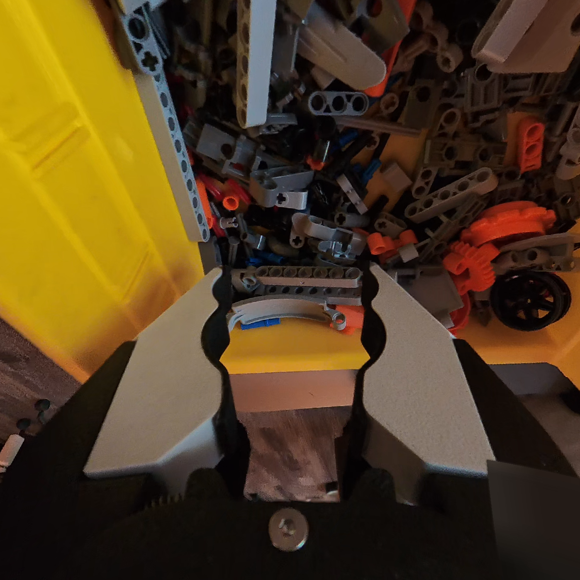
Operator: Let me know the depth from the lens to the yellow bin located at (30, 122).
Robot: 8.2 cm or so.
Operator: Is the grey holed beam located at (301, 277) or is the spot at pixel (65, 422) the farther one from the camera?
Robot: That's the grey holed beam located at (301, 277).
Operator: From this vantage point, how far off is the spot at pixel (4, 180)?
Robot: Depth: 7.7 cm.
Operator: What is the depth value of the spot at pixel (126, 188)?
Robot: 11.6 cm from the camera.
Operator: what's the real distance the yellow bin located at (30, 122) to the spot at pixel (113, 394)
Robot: 6.8 cm or so.
